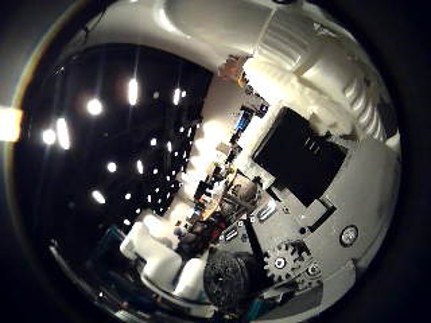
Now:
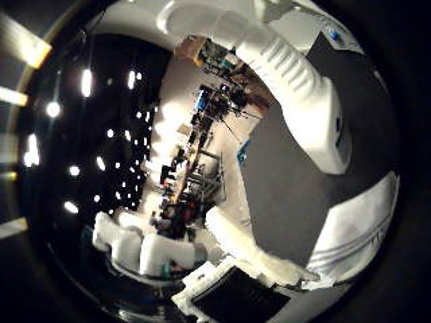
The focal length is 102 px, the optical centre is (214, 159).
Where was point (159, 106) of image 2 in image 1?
[201, 124]
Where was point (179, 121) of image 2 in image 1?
[219, 140]
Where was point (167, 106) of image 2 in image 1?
[208, 124]
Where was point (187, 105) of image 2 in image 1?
[228, 125]
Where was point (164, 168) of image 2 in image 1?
[202, 185]
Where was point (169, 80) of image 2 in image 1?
[211, 100]
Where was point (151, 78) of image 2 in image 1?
[194, 97]
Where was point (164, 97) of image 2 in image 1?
[207, 116]
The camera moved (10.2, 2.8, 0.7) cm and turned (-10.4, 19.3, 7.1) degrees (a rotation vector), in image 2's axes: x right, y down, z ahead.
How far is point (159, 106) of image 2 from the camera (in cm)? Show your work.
Same point in image 1: (201, 124)
Lens distortion: too large to triangulate
Depth ≈ 526.5 cm
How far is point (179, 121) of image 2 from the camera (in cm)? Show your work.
Same point in image 1: (219, 140)
Lens distortion: small
Without the rotation = (219, 140) rotated by (10.4, -19.3, -7.1) degrees = (179, 120)
Shift in y = 120 − 121 = -1 px, too small to triangulate
Depth ≈ 568.0 cm
